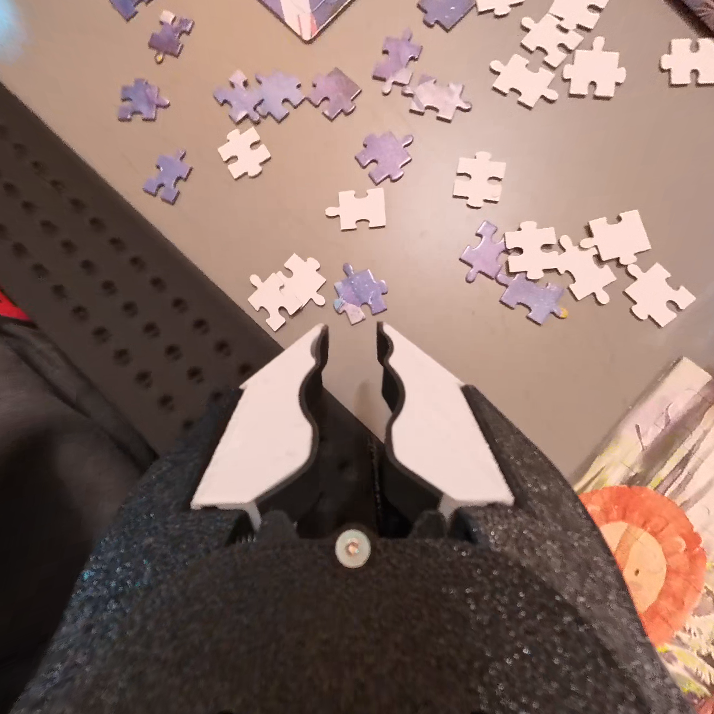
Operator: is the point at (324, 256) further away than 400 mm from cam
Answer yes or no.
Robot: no
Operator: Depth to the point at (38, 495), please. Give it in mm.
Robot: 149 mm
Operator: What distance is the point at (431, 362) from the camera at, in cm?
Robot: 10.6 cm
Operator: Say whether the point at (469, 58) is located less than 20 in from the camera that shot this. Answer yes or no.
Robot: yes
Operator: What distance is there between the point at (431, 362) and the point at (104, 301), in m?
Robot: 0.218 m
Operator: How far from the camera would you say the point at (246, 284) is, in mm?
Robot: 217 mm
